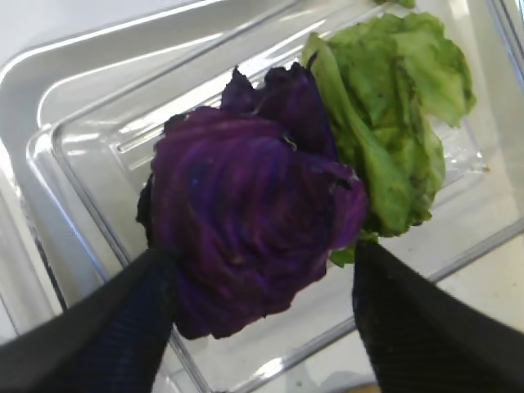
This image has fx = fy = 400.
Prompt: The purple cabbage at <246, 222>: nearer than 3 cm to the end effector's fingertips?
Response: Nope

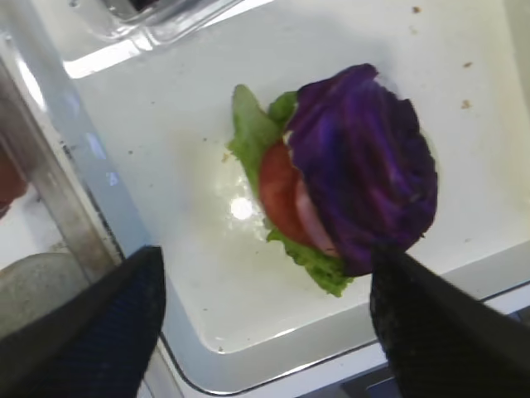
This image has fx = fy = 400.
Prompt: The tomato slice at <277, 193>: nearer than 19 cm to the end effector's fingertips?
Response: Yep

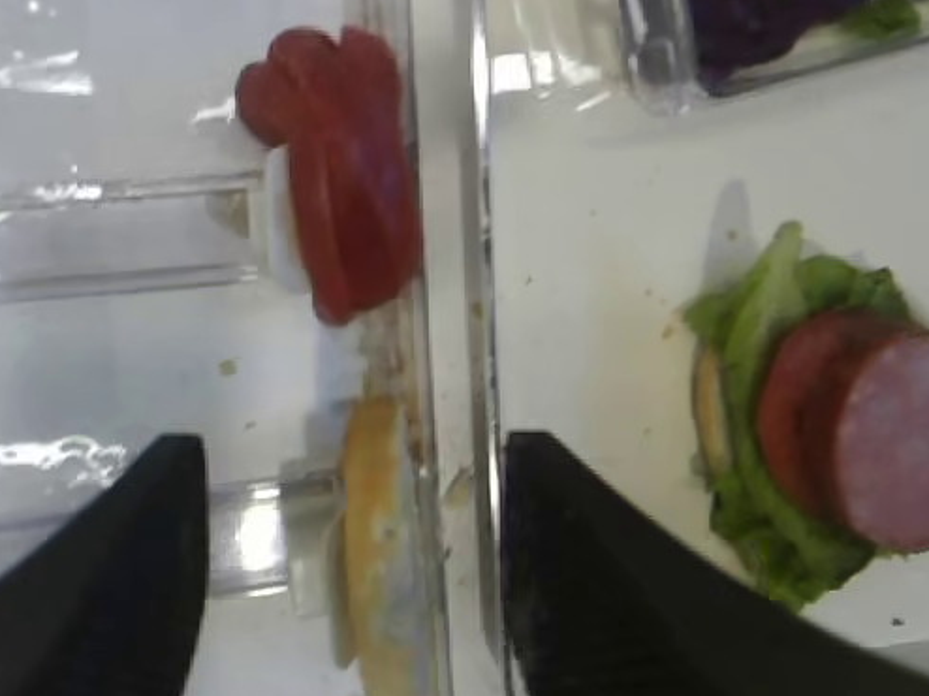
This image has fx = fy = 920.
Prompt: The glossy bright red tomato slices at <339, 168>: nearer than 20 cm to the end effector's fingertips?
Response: Yep

